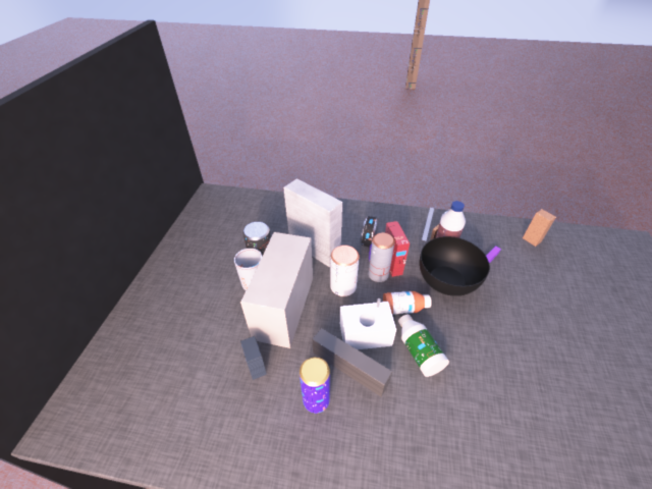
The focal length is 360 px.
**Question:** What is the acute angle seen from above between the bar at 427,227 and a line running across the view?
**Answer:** roughly 70°

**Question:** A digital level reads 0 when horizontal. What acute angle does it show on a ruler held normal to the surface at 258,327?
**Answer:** roughly 0°

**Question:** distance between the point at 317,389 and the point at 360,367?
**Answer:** roughly 12 cm

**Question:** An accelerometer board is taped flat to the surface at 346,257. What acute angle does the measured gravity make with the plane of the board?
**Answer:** roughly 90°

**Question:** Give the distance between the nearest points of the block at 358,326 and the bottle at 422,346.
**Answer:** roughly 2 cm

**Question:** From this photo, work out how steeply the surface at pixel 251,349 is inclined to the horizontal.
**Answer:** roughly 0°

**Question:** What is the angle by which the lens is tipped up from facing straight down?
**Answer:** roughly 44°

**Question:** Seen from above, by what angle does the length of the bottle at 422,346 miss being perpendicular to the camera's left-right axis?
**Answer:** roughly 22°

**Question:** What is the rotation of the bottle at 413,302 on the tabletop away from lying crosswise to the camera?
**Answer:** roughly 4°

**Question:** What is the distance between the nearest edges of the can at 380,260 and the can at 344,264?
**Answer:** roughly 4 cm

